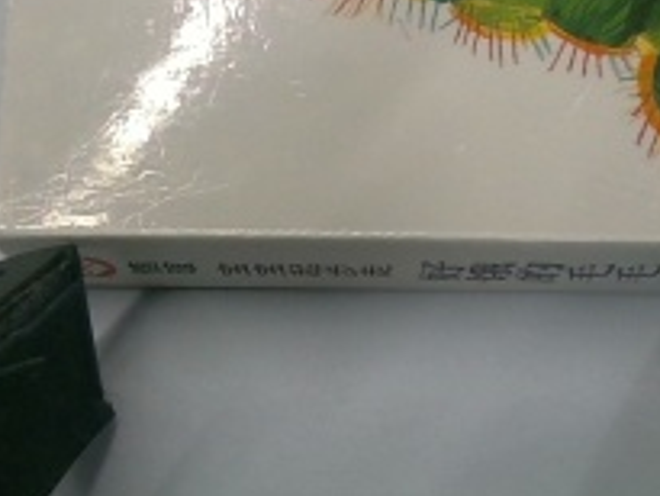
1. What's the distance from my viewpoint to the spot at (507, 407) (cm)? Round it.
The depth is 9 centimetres.
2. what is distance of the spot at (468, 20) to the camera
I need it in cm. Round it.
It's roughly 9 centimetres from the lens.
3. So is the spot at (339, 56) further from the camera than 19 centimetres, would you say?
No
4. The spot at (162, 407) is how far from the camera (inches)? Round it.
About 4 inches from the camera.
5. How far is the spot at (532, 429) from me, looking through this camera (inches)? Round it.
The camera is 4 inches from the spot at (532, 429).
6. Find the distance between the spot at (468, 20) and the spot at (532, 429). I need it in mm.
Just about 56 millimetres.
